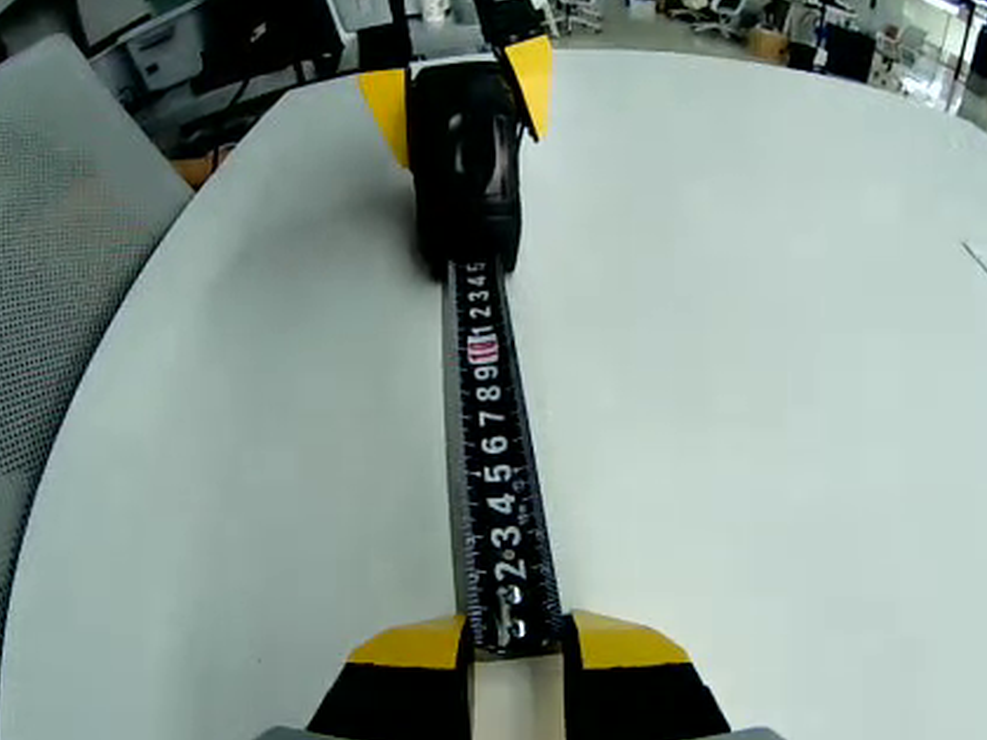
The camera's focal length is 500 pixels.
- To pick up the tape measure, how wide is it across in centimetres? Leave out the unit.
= 2.3
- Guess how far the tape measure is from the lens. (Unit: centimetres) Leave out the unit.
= 11.8
